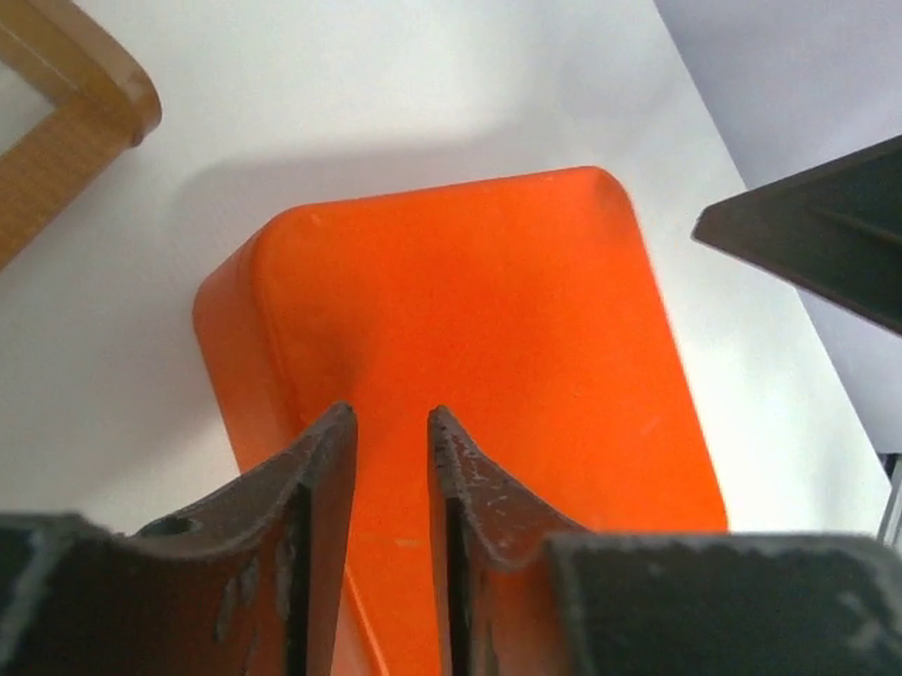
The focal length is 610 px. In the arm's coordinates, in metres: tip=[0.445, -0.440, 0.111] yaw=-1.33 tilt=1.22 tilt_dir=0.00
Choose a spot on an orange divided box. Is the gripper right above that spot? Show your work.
Orange divided box: at (462, 296)
Where the gripper would land: (262, 442)
Offset right in the image ≈ 0.041 m
Offset up in the image ≈ 0.045 m
Image right, in the arm's axes = (cos(yaw), sin(yaw)) = (cos(-1.33), sin(-1.33)) = (0.238, -0.971)
Image up, in the arm's axes = (-sin(yaw), cos(yaw)) = (0.971, 0.238)
Move = offset right * image right + offset up * image up = 0.041 * (0.238, -0.971) + 0.045 * (0.971, 0.238) = (0.053, -0.029) m
Goal = tip + move = (0.445, -0.440) + (0.053, -0.029) = (0.498, -0.469) m
Length of the move = sqrt(0.053^2 + (-0.029)^2) = 0.060 m
Lined up (within 0.02 m)? 0.060 >= 0.02, so no
